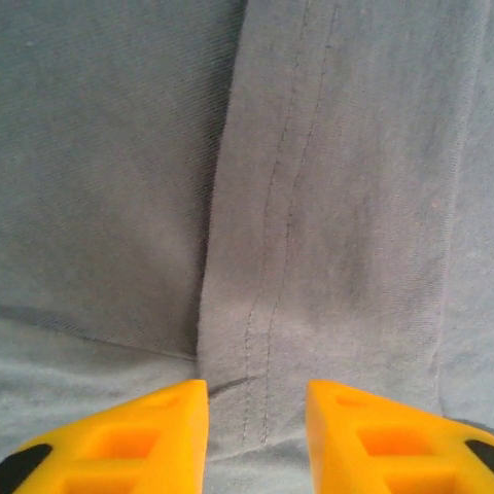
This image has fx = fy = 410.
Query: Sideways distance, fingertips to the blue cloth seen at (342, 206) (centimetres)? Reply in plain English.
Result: The lateral shift required before the jaws line up with the blue cloth seen at (342, 206) is 2.3cm right.
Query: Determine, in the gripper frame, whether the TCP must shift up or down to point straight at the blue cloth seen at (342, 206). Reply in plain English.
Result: In the end effector's frame, pointing straight at the blue cloth seen at (342, 206) requires the gripper to move up.
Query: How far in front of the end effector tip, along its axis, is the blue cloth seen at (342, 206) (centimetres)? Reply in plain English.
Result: Along where the gripper points, the separation between its tips and the blue cloth seen at (342, 206) is 3.2cm.
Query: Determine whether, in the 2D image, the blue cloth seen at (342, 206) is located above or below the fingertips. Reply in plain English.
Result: In the 2D image, the blue cloth seen at (342, 206) is above the fingertips.
